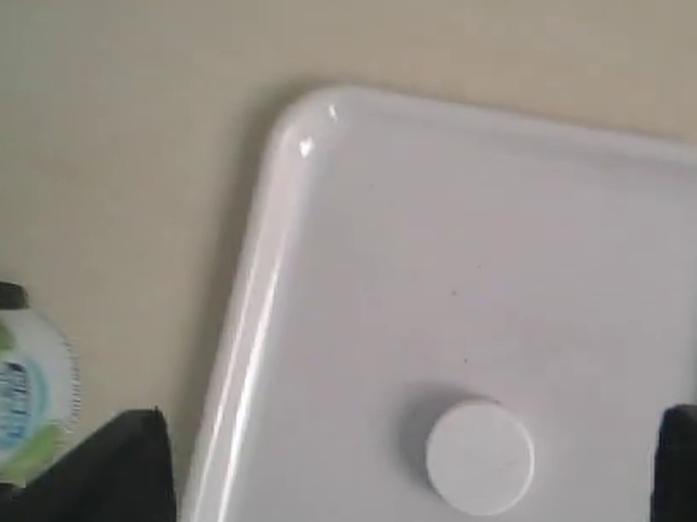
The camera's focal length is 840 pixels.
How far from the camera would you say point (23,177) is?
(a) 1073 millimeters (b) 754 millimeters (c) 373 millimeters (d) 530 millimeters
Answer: (c)
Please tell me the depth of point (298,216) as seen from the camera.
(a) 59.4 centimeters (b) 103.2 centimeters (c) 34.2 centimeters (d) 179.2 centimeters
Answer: (c)
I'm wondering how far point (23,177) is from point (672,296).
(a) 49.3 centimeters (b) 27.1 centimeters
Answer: (b)
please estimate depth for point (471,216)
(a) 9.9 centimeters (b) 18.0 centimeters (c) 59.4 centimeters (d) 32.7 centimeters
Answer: (d)
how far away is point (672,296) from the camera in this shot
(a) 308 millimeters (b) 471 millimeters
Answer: (a)
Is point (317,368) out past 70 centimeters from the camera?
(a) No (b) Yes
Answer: (a)
